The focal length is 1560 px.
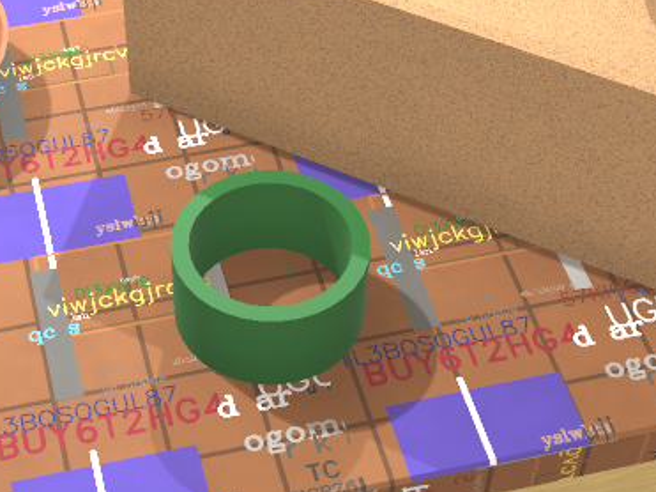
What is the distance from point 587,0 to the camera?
914 mm

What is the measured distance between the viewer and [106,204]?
2.629ft

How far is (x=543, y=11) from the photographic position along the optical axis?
35.70 inches

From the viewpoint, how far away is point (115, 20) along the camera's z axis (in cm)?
89.5

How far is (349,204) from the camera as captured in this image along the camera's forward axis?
742 millimetres

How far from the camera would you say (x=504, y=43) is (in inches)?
28.06

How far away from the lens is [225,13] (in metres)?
0.779

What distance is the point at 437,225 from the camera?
80.0 cm

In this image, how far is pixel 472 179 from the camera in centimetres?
78.2
